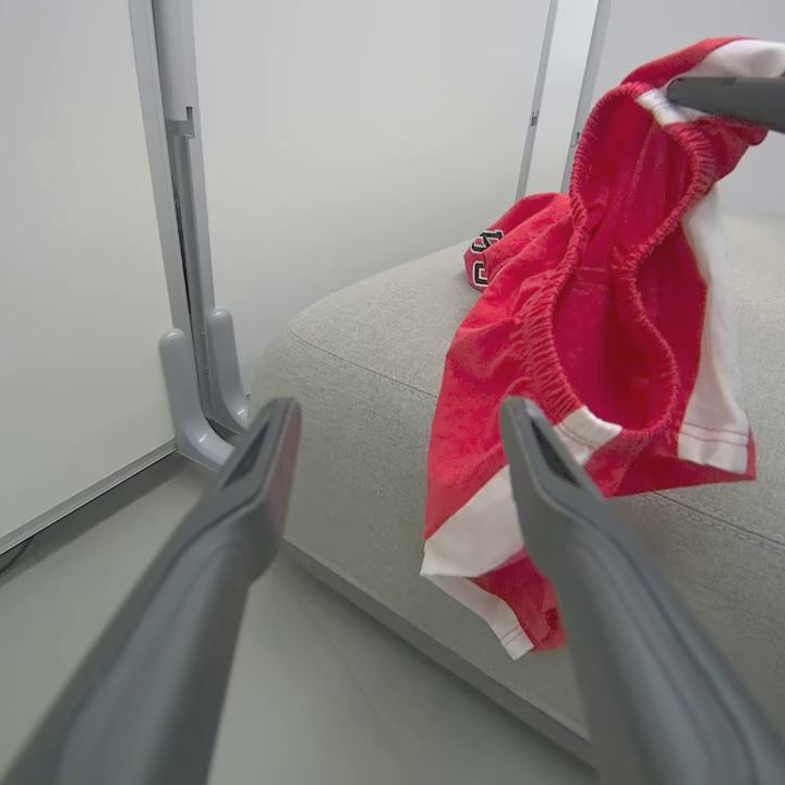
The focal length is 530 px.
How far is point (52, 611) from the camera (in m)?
0.594
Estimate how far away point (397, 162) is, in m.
0.976
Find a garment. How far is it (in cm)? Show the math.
Position in the image: (594, 334)
Opposite edges: (459, 329), (735, 359)
Span in pixels = sqrt((735 - 459)**2 + (359 - 329)**2) = 278 px
Physical span ~ 12.9 cm
Depth = focal length * physical span / span in pixels = 530 * 12.9 / 278 = 24.6 cm
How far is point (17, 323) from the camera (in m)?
0.524
